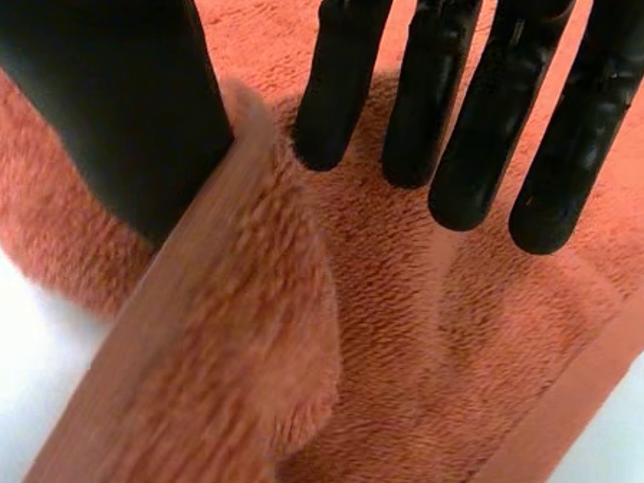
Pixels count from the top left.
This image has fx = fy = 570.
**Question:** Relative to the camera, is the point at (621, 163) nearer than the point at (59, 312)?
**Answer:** no

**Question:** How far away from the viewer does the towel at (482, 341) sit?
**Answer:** Its depth is about 15.3 cm.

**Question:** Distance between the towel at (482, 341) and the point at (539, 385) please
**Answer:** Looks like 1.9 cm.

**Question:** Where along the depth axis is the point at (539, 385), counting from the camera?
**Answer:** Close to 14.9 cm.

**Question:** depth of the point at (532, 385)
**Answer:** Approximately 14.8 cm.

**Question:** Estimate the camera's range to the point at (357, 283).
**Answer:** Roughly 16.1 cm from the viewpoint.

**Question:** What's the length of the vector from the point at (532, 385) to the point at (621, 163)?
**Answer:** About 11.2 cm, straight-line.

